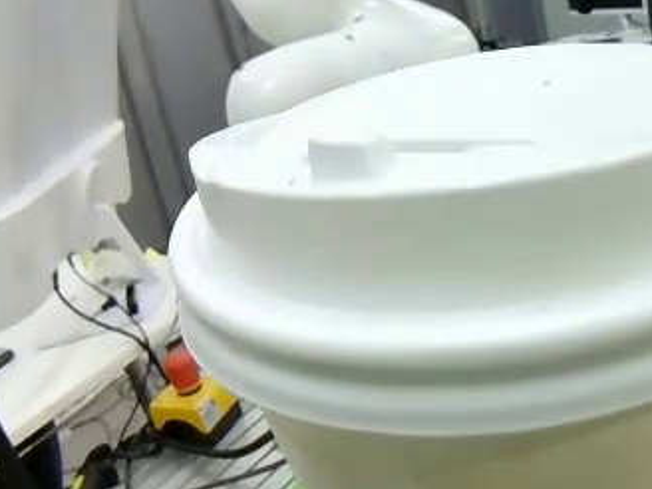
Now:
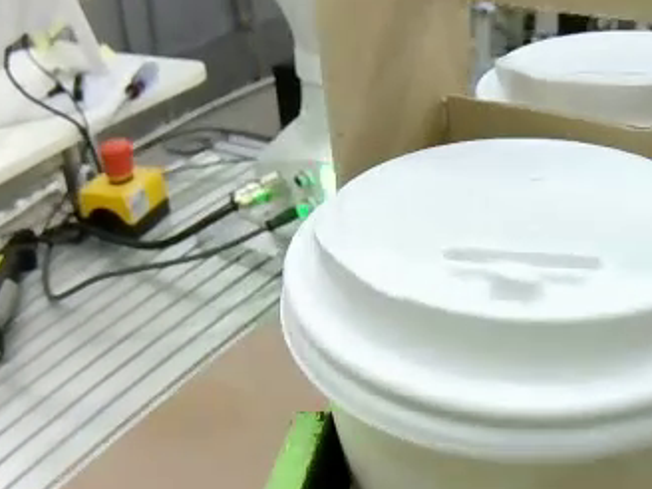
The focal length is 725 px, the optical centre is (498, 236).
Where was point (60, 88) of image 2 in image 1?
[112, 301]
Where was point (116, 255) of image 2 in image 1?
[195, 465]
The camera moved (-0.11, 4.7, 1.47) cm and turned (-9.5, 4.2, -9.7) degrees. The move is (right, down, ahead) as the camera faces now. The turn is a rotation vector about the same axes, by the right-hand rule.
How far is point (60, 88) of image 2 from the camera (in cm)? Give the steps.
In image 1: (112, 301)
Lens distortion: too large to triangulate
Depth by eye ≈ 83.4 cm
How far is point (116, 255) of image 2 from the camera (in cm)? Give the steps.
In image 1: (195, 465)
Lens distortion: too large to triangulate
Depth by eye ≈ 71.5 cm
